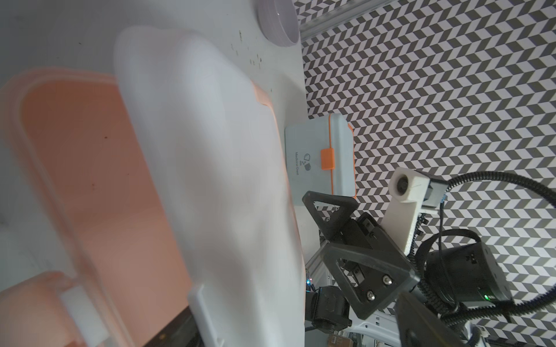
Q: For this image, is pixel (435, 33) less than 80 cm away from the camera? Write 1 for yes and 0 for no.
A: 1
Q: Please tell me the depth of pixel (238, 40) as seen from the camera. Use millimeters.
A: 406 mm
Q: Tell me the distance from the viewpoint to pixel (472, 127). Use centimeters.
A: 54.6 cm
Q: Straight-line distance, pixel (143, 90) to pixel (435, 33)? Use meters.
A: 0.760 m
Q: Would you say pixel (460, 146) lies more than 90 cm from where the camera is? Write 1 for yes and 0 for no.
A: 0
